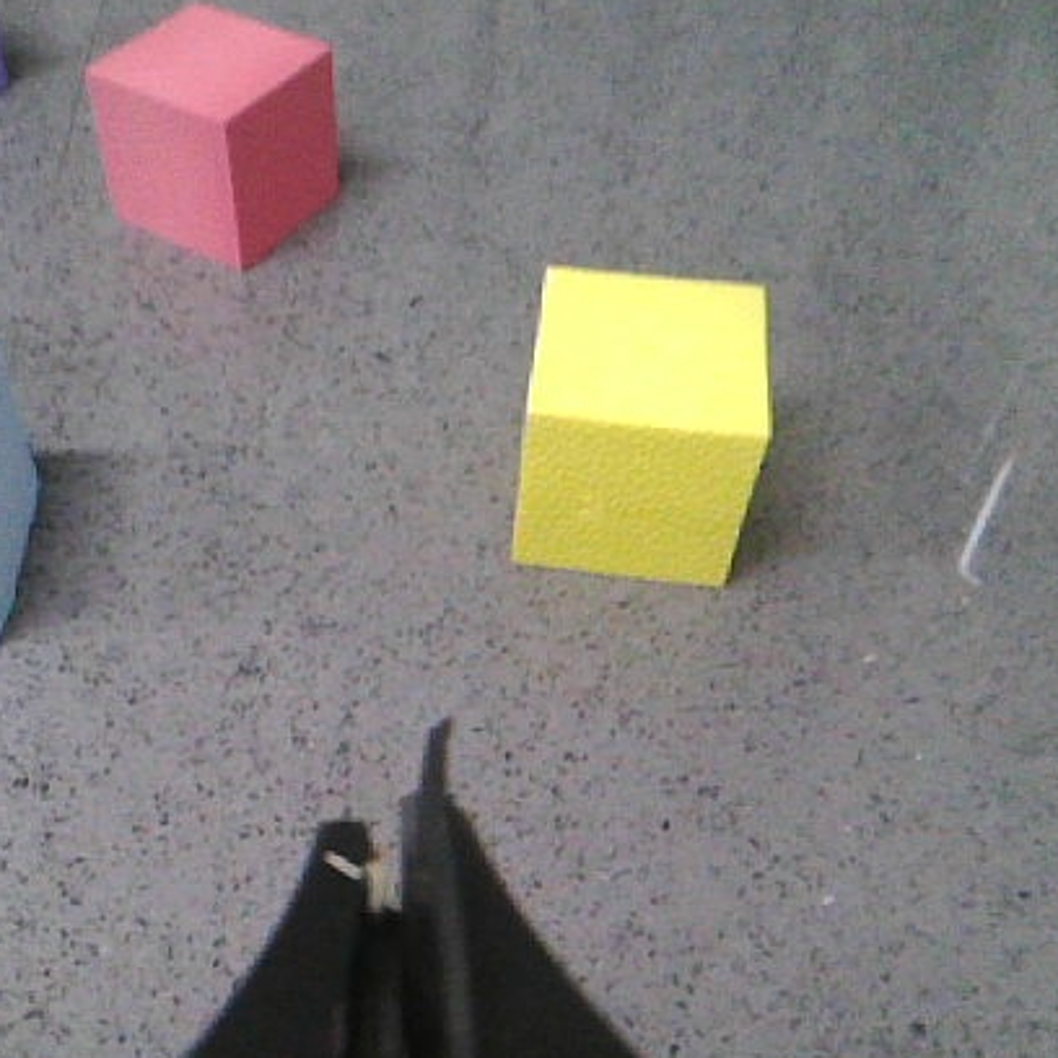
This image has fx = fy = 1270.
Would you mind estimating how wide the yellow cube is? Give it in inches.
approximately 2.3 in
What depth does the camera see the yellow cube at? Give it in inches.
approximately 12.5 in
